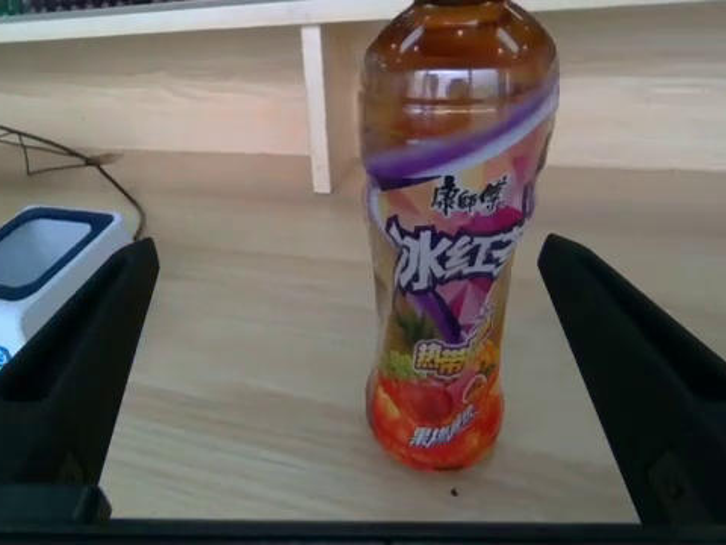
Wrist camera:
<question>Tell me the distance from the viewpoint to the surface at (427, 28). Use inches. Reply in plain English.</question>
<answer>It's about 5.7in away.</answer>
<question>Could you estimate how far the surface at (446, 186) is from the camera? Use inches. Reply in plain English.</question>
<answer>5.9in.</answer>
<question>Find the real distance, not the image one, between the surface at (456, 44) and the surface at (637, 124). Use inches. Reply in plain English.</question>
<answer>approx 17.1in</answer>
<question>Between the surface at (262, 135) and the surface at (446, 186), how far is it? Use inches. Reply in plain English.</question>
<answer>My estimate is 20.2in.</answer>
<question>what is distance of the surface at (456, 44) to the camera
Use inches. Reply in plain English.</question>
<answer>Maybe 5.5in.</answer>
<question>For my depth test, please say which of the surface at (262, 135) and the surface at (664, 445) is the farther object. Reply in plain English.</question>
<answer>That's the surface at (262, 135).</answer>
